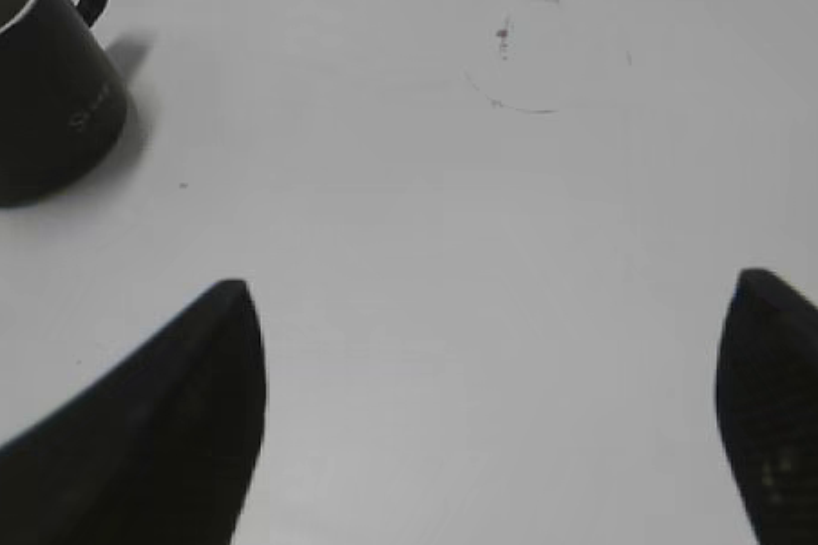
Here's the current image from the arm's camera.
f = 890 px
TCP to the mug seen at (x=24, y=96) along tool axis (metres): 0.24
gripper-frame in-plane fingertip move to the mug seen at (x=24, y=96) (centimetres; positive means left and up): 19, -5
